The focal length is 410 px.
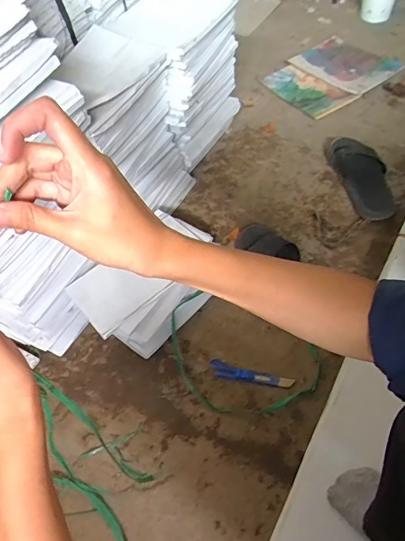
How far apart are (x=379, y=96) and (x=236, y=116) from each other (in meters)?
0.489

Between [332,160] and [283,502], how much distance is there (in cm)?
82.9

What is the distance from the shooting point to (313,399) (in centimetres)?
73.3

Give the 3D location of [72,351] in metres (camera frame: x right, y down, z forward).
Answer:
(-0.272, 0.170, 0.839)

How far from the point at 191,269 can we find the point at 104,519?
21.58 inches

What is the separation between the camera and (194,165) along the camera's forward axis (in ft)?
3.552

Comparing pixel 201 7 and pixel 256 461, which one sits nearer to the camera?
pixel 256 461

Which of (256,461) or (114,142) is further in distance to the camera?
(114,142)

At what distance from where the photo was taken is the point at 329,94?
1.333 metres

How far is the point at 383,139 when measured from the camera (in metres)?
1.283

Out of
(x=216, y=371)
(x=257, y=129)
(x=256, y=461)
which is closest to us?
(x=256, y=461)

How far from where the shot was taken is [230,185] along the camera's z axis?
43.27 inches

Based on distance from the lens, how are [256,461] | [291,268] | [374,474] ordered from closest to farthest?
[291,268] < [374,474] < [256,461]

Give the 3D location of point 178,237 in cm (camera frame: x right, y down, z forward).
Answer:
(-1.7, -2.2, 28.1)

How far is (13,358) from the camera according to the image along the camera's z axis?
0.237m

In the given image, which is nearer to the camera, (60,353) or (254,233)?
(60,353)

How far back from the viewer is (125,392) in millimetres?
768

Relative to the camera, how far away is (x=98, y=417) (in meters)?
0.742

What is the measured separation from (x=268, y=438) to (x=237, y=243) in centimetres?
45.0

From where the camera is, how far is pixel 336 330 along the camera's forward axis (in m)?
0.328

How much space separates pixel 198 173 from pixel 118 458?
28.90 inches

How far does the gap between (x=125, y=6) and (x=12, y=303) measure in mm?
720

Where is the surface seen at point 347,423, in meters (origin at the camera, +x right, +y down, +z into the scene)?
(0.237, 0.250, 0.645)
